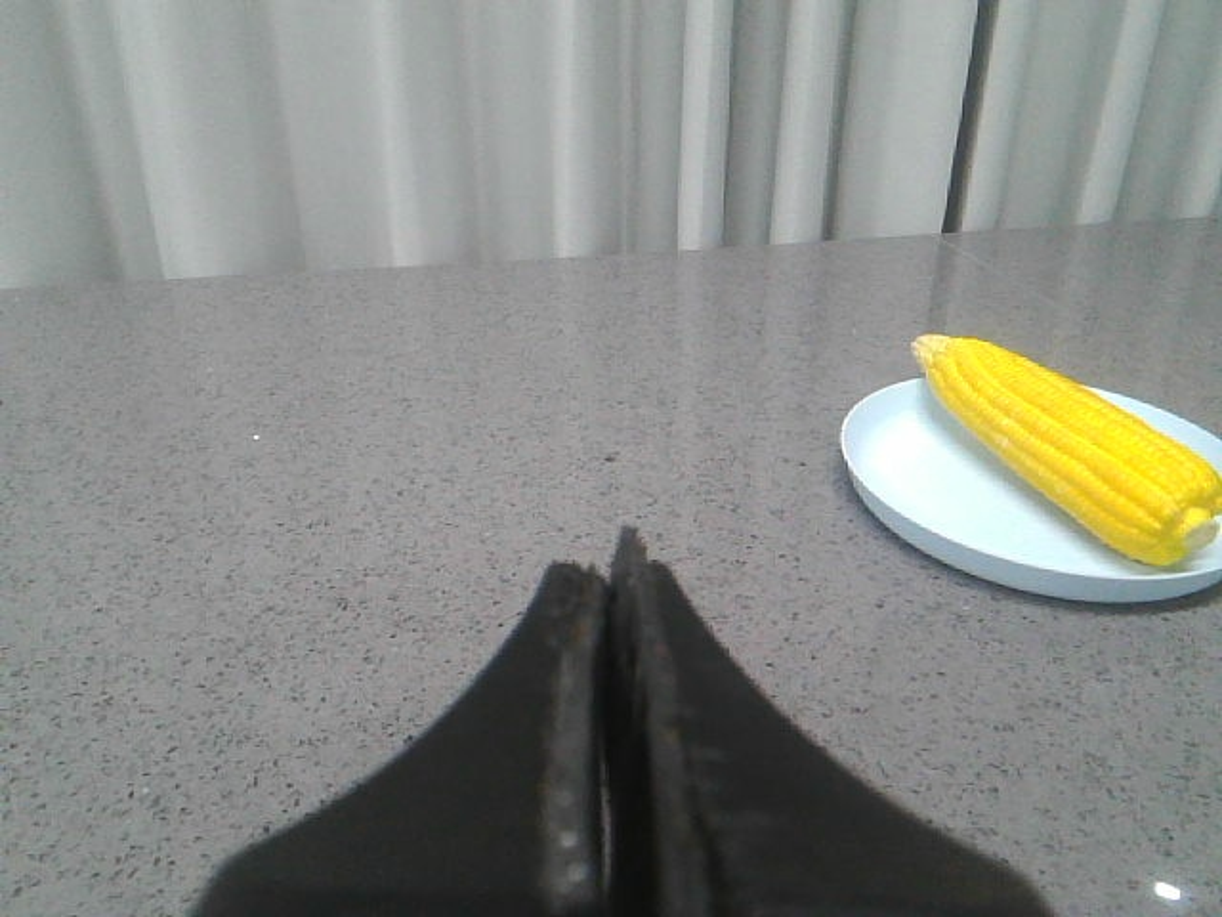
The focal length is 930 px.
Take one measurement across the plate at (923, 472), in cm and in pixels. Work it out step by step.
Actual span ~ 15.7 cm
Edge pixels: (845, 423), (1172, 597)
Apparent span = sqrt((1172 - 845)**2 + (597 - 423)**2) = 370 px
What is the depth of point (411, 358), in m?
0.591
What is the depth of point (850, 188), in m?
0.829
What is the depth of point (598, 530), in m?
0.421
